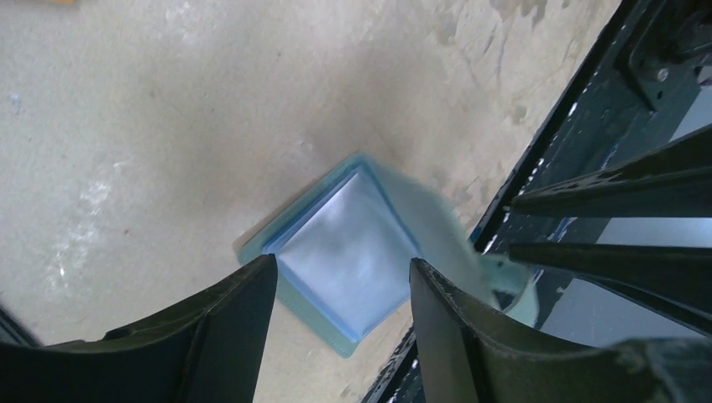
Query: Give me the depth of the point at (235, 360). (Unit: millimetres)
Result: 96 millimetres.
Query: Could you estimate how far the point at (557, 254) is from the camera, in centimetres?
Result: 11.6 centimetres.
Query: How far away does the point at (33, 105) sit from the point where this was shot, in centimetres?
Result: 13.3 centimetres.
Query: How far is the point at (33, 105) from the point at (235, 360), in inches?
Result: 4.9 inches.
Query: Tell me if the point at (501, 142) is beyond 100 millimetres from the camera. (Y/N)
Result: Y.
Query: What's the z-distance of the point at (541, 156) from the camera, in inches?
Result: 10.2 inches.
